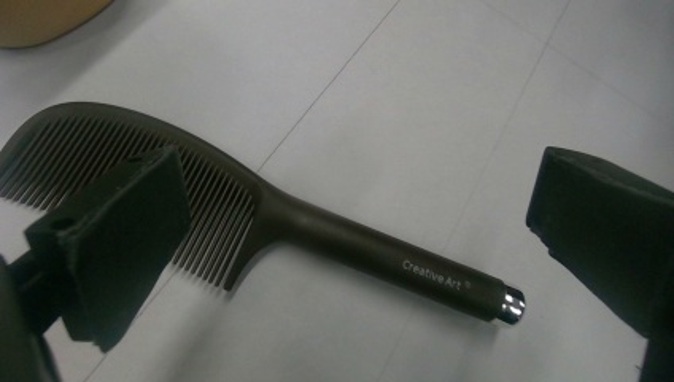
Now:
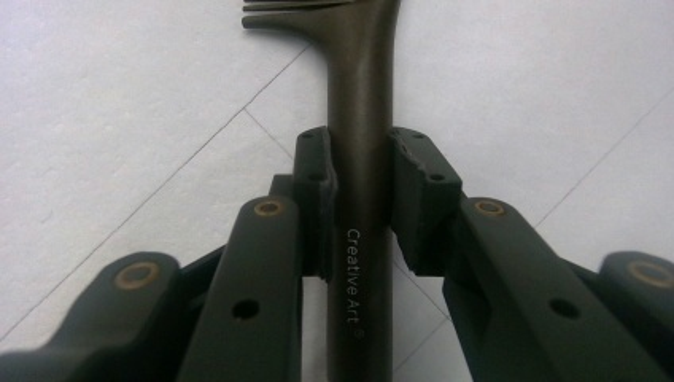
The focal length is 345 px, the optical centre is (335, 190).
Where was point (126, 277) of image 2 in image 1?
on the gripper
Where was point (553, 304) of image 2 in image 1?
on the gripper
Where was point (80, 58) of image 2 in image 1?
out of view
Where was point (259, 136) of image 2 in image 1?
out of view
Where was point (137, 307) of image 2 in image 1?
on the gripper
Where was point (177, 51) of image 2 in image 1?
out of view
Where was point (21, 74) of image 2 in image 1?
out of view
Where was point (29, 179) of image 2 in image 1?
out of view
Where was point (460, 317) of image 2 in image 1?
on the gripper
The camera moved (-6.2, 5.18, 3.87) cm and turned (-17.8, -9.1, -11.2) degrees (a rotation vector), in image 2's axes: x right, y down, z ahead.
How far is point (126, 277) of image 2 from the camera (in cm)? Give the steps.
Same point in image 1: it moves with the camera, so can't triangulate
Depth by eye ≈ 5.9 cm
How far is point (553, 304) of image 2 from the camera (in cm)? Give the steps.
Same point in image 1: it moves with the camera, so can't triangulate
Depth by eye ≈ 5.2 cm
